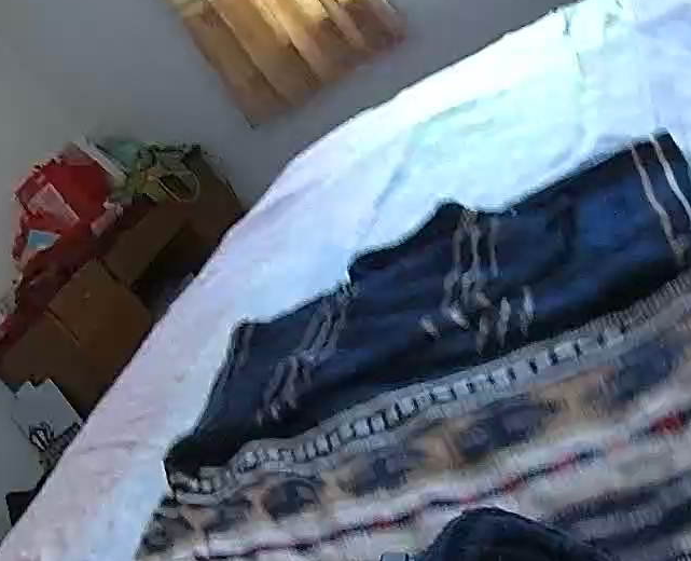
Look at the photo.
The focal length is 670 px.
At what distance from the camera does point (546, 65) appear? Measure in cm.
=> 95.0 centimeters.
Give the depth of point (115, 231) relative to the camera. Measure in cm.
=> 238.0 centimeters.
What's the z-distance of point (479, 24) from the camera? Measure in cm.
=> 219.8 centimeters.
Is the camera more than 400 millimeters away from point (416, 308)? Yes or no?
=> Yes.
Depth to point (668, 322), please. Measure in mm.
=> 308 millimeters.
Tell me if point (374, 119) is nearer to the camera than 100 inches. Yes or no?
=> Yes.
